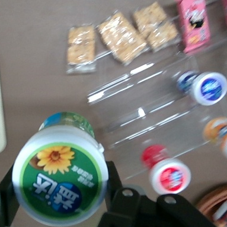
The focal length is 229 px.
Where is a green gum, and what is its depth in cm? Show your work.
Pixel: (62, 181)
Edges: (27, 141), (100, 203)
Apparent size = sqrt((100 - 27)^2 + (203 - 141)^2) = 96 px
Physical size: about 5.5 cm
Depth = focal length * physical size / apparent size = 229 * 5.5 / 96 = 13.1 cm
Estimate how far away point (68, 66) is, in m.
0.519
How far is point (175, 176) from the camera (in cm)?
35.8
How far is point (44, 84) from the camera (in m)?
0.568
